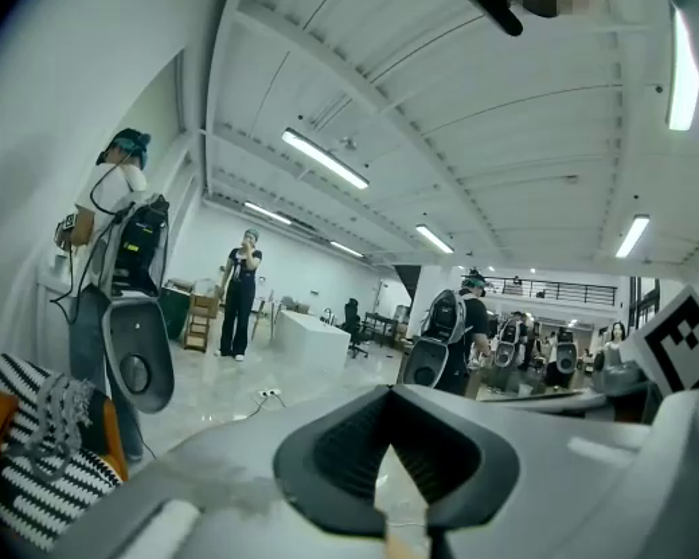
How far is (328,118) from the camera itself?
1832mm

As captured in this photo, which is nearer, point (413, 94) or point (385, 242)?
point (413, 94)

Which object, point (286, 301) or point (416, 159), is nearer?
point (416, 159)

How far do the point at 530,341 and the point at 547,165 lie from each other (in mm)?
3693

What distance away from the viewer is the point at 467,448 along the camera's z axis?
50mm

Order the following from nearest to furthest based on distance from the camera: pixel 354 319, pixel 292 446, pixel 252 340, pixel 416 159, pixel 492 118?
pixel 292 446
pixel 492 118
pixel 416 159
pixel 252 340
pixel 354 319

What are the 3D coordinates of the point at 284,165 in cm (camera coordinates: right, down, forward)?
(-97.0, -161.4, 271.5)

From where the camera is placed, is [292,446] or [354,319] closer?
[292,446]

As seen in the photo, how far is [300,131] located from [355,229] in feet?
8.002

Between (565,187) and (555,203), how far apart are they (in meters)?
0.335

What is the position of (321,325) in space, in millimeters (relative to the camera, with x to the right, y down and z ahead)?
(-427, 703, 3080)

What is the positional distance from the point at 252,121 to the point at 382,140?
5.312 feet

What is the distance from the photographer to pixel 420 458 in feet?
0.232

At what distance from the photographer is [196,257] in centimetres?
402.9

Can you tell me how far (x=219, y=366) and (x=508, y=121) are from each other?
363.0 centimetres

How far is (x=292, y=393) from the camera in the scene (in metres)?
1.865

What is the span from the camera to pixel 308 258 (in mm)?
4549

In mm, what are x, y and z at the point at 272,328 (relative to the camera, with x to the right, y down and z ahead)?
(-1360, 845, 3481)

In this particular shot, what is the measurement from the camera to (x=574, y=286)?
105.76 inches

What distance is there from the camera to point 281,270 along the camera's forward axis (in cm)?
442.3

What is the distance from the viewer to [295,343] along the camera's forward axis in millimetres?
2765

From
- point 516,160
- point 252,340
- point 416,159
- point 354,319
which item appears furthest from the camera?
point 354,319

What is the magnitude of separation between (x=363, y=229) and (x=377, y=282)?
1310 millimetres
